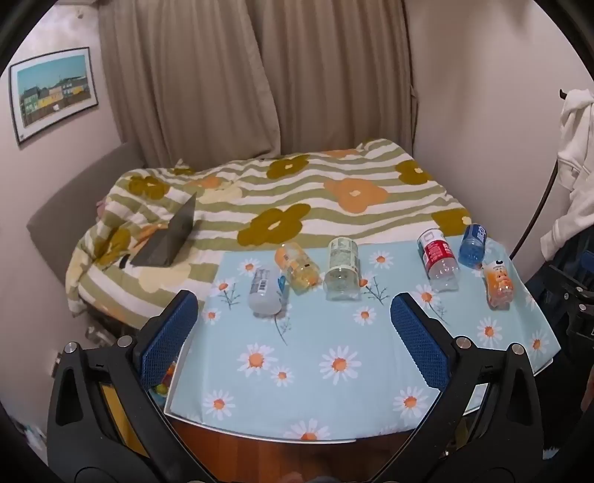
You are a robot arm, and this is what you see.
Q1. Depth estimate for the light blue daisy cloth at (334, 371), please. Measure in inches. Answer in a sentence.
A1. The light blue daisy cloth at (334, 371) is at a depth of 11.5 in.

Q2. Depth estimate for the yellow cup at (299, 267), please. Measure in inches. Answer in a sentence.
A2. The yellow cup at (299, 267) is at a depth of 15.8 in.

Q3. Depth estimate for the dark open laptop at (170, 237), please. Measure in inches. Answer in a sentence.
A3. The dark open laptop at (170, 237) is at a depth of 29.7 in.

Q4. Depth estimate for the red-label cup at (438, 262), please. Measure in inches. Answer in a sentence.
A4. The red-label cup at (438, 262) is at a depth of 14.4 in.

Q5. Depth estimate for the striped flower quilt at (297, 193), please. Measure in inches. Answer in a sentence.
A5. The striped flower quilt at (297, 193) is at a depth of 41.0 in.

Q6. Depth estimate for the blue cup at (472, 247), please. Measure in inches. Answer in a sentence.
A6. The blue cup at (472, 247) is at a depth of 14.8 in.

